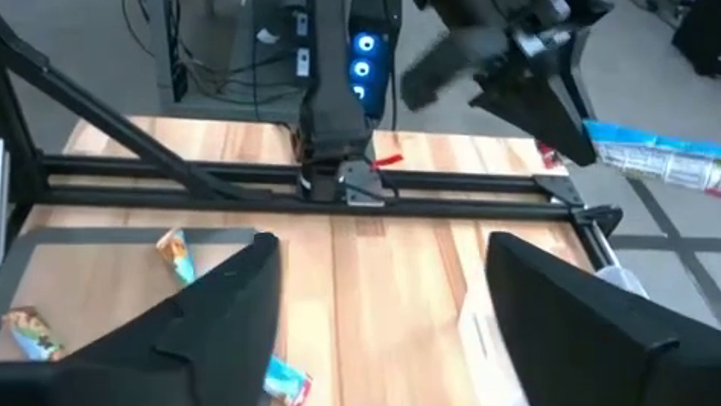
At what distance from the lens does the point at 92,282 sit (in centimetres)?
54.6

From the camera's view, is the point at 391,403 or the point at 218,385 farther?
the point at 391,403

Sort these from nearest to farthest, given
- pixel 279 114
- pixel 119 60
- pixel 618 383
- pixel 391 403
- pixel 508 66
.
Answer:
pixel 618 383 < pixel 508 66 < pixel 391 403 < pixel 279 114 < pixel 119 60

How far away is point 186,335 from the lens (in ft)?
0.207

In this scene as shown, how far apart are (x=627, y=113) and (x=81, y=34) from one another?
2768mm

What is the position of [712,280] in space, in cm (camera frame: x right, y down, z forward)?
(127.9, 28.0, 183.1)

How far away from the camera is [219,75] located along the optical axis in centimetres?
198.4

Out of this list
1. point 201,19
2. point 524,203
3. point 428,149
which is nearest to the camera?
point 524,203

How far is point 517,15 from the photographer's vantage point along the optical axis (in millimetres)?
270

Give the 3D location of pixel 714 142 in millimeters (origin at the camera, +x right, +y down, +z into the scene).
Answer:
(1780, -307, 2499)

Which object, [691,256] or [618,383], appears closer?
[618,383]

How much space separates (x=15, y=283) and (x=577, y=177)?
209.1 cm

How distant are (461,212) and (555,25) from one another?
42.4 centimetres

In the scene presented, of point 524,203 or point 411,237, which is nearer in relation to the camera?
point 411,237

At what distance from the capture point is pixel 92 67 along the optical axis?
2126 millimetres

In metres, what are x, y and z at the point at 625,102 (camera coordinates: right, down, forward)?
(1.421, -0.539, 2.646)

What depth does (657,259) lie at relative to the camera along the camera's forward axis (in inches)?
73.72

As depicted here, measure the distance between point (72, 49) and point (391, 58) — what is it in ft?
4.893

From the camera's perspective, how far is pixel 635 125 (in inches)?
98.43

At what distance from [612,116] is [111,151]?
2492mm

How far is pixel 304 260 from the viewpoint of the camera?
609 millimetres

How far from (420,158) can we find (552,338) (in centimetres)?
69.5

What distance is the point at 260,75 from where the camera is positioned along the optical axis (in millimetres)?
1974
